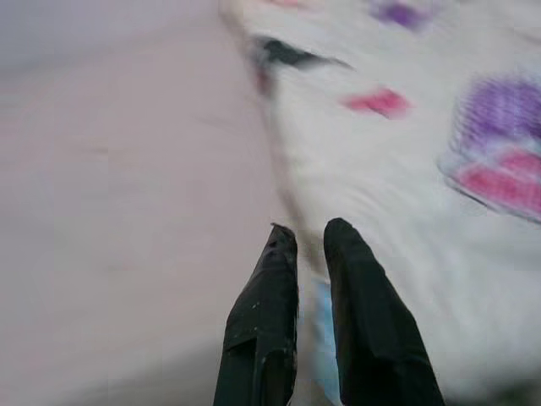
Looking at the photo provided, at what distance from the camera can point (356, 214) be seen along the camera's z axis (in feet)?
0.923

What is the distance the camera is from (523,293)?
9.69 inches

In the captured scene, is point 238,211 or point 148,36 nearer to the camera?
point 238,211

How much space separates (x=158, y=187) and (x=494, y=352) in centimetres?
36.8

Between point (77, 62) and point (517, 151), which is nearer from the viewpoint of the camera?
point (517, 151)

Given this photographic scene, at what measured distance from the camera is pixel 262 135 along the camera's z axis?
0.463 metres

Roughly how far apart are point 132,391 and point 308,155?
0.259 metres

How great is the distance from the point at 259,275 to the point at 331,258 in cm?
2.1

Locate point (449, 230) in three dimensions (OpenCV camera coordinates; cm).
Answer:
(13.3, 2.0, 26.5)

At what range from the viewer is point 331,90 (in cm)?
43.3

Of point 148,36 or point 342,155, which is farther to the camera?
point 148,36

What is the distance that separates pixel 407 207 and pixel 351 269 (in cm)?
22.1

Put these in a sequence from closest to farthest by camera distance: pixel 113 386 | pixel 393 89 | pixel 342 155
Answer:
1. pixel 113 386
2. pixel 342 155
3. pixel 393 89

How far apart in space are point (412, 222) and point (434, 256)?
31 mm

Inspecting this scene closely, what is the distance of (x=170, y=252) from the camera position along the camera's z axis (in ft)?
1.156

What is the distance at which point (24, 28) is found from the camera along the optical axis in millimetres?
796

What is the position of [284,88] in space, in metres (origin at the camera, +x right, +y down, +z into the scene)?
(0.013, -0.147, 0.445)

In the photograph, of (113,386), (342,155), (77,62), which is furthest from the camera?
(77,62)

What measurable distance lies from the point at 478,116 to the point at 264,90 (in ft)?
0.931

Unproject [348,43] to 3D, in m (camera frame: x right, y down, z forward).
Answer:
(0.112, -0.241, 0.523)

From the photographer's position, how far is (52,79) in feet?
2.491

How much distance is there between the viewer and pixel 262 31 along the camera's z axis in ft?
1.876

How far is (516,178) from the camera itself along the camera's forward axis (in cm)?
28.6
